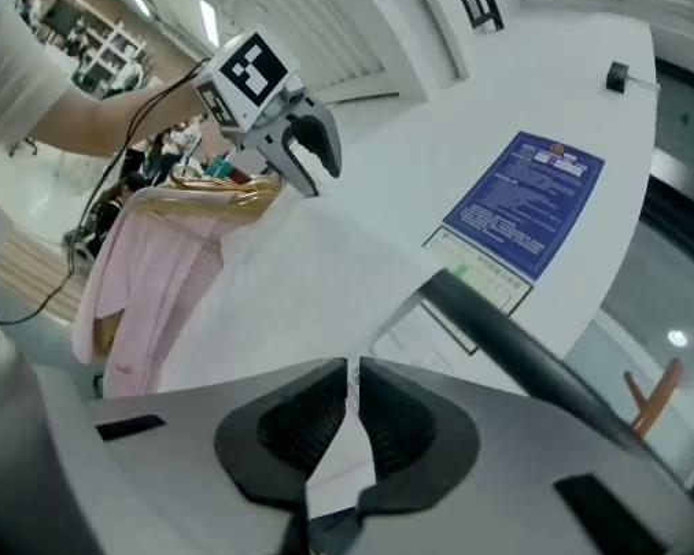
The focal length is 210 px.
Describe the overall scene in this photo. A wide-angle view from a gripper shows its dark jaws closed on a piece of white material over a white surface, while a second gripper with black-and-white square markers reaches in from the upper left. Clothes hang on hangers at the left, and printed sheets lie on the white surface at the right. Shelves and people can be seen in the background.
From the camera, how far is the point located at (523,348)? 8.3 centimetres
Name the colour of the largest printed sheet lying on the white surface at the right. Blue with white text
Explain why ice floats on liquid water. Ice is less dense than liquid water because water expands as it freezes.
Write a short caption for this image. Two grippers handling white material near hanging clothes
